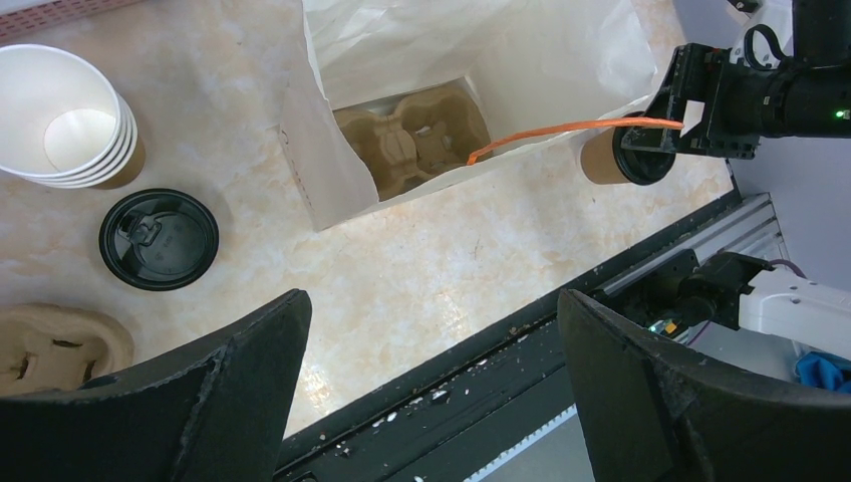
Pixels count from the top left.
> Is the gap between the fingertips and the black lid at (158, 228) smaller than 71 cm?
yes
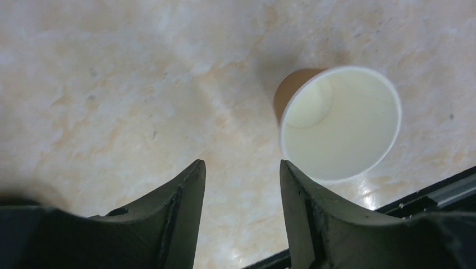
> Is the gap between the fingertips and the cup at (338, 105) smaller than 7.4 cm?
no
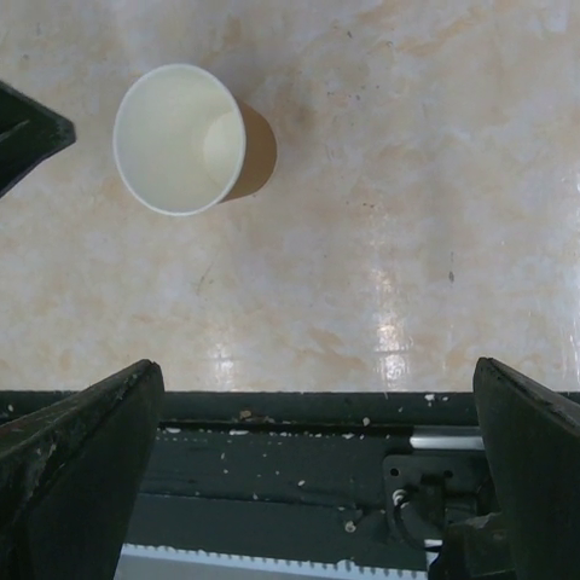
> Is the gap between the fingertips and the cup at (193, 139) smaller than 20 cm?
no
